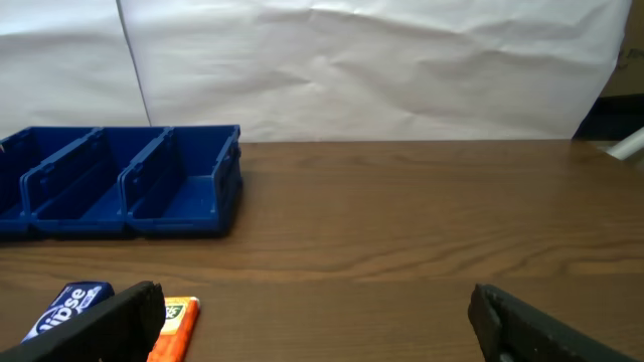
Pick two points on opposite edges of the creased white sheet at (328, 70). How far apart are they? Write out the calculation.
Actual size ~ 78.0 cm
Edge pixels: (139, 70), (612, 70)
Apparent size = 612 - 139 = 473 px
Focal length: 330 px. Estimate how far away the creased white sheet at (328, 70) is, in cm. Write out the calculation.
Depth = focal length * actual size / apparent size = 330 * 78.0 / 473 = 54.4 cm
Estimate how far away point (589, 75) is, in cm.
54.8
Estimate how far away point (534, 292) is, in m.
0.311
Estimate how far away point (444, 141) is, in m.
0.603
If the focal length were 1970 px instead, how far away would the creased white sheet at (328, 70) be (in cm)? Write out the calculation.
Depth = focal length * actual size / apparent size = 1970 * 78.0 / 473 = 324.9 cm
